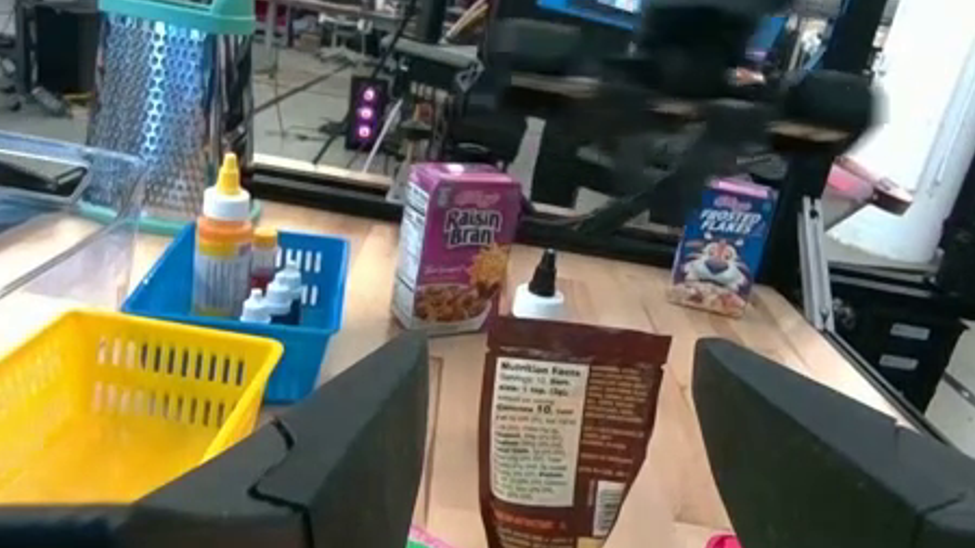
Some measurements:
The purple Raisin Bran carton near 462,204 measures 86 mm across.
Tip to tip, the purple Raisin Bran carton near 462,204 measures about 137 mm.
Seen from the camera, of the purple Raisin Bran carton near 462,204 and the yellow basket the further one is the purple Raisin Bran carton.
